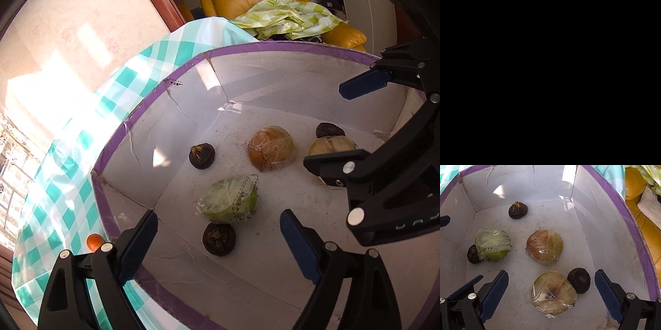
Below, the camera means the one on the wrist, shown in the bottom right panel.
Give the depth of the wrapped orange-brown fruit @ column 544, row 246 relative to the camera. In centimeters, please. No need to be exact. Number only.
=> 18
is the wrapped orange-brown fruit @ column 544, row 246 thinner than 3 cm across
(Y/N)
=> N.
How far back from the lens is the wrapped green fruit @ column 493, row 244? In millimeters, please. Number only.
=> 165
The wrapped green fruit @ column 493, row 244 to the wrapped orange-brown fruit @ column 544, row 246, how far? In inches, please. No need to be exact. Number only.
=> 3
